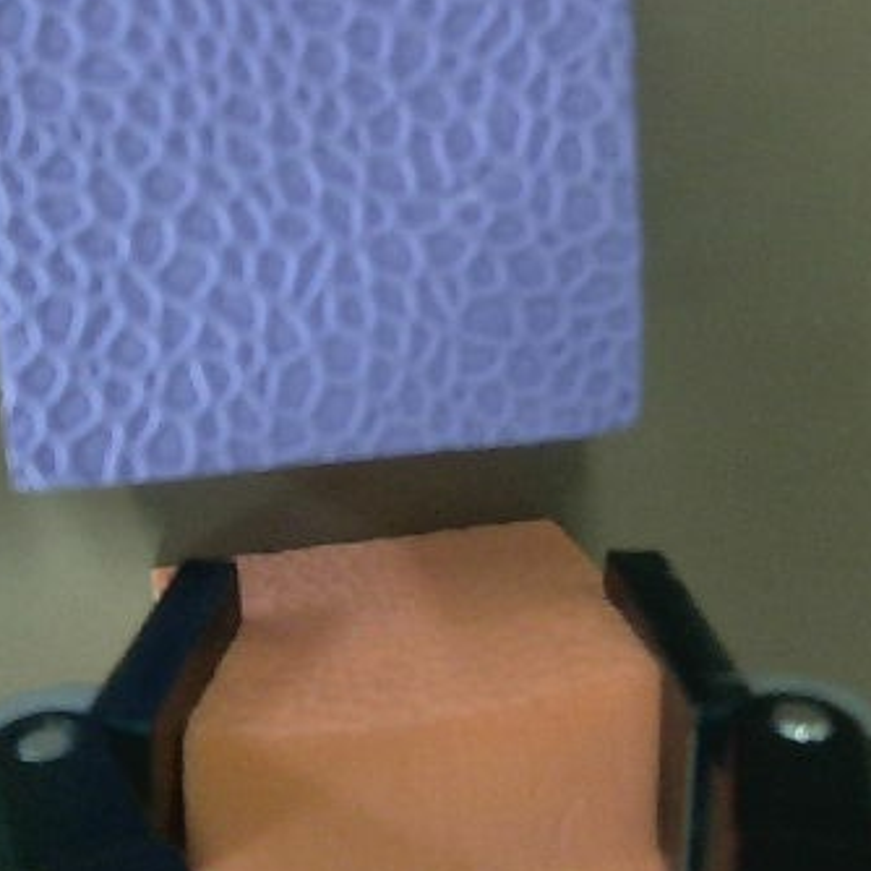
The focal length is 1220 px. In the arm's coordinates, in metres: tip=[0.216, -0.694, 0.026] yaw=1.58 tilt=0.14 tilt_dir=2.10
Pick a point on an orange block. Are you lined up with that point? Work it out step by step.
Orange block: at (423, 741)
Going straight down, the gripper lands at: (419, 615)
Gap right in the image ~ -0.005 m
Gap up in the image ~ -0.001 m
Image right, in the arm's axes = (cos(yaw), sin(yaw)) = (cos(1.58), sin(1.58)) = (-0.009, 1.000)
Image up, in the arm's axes = (-sin(yaw), cos(yaw)) = (-1.000, -0.009)
Move = gap right * image right + gap up * image up = -0.005 * (-0.009, 1.000) + (-0.001) * (-1.000, -0.009) = (0.001, -0.005) m
Target = tip + move = (0.216, -0.694) + (0.001, -0.005) = (0.217, -0.699) m
Length of the move = sqrt(0.001**2 + (-0.005)**2) = 0.005 m
Lined up (within 0.02 m)? 0.005 < 0.02, so yes
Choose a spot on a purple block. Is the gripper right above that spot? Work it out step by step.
Purple block: at (295, 48)
Going straight down, the gripper lands at: (419, 615)
Gap right in the image ~ -0.018 m
Gap up in the image ~ 0.069 m
Image right, in the arm's axes = (cos(yaw), sin(yaw)) = (cos(1.58), sin(1.58)) = (-0.009, 1.000)
Image up, in the arm's axes = (-sin(yaw), cos(yaw)) = (-1.000, -0.009)
Move = gap right * image right + gap up * image up = -0.018 * (-0.009, 1.000) + 0.069 * (-1.000, -0.009) = (-0.069, -0.019) m
Target = tip + move = (0.216, -0.694) + (-0.069, -0.019) = (0.147, -0.713) m
Length of the move = sqrt((-0.069)**2 + (-0.019)**2) = 0.072 m
Lined up (within 0.02 m)? 0.072 >= 0.02, so no
